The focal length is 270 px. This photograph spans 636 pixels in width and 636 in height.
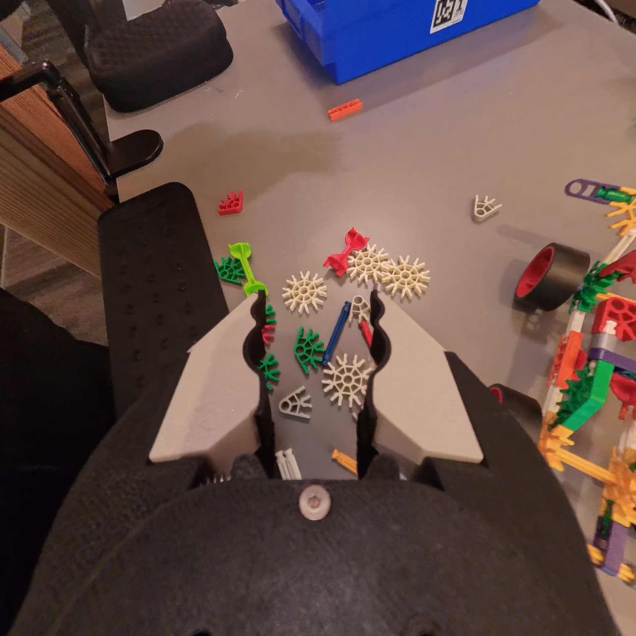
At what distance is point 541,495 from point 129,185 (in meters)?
0.412

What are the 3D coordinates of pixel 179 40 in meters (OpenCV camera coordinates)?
(-0.171, -0.342, 0.329)

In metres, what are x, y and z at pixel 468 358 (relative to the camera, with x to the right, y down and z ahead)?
(0.109, 0.029, 0.192)

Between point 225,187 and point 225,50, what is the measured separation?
8.99 inches

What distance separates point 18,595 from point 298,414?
15.4 cm

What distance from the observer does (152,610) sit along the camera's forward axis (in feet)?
0.124

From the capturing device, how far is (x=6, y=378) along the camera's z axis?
0.158m

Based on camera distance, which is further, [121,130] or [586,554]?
[121,130]

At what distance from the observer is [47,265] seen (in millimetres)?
1650

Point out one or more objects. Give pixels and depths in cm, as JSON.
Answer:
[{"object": "blue bin", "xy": [396, 31], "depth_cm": 29.1}, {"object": "dark blue rod", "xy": [336, 333], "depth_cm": 20.6}, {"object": "grey table", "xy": [396, 158], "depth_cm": 26.9}]

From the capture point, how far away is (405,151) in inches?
10.64

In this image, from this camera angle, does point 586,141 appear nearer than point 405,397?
No

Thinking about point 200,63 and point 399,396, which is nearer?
point 399,396

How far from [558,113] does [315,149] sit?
9.43 inches

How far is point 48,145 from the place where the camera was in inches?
16.81

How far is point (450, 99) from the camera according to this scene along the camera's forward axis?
28.7 cm

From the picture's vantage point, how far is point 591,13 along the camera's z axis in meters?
0.304

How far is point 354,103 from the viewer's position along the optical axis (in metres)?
0.299
